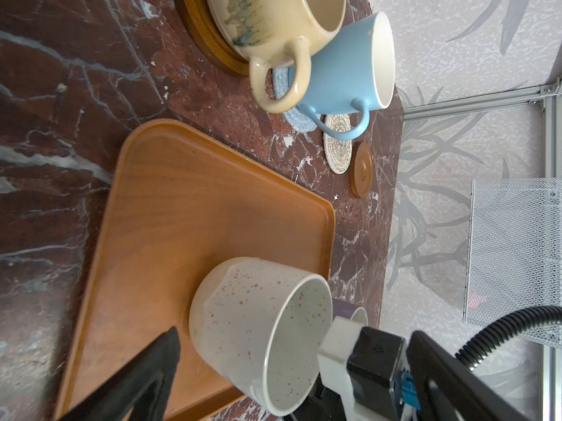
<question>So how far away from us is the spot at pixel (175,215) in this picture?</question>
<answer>19.1 centimeters</answer>
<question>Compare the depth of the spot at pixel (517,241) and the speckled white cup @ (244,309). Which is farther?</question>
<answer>the spot at pixel (517,241)</answer>
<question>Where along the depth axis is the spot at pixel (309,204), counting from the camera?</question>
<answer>34.2 centimeters</answer>
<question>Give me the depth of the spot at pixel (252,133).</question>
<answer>25.3 centimeters</answer>
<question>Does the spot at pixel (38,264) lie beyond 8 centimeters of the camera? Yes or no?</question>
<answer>yes</answer>
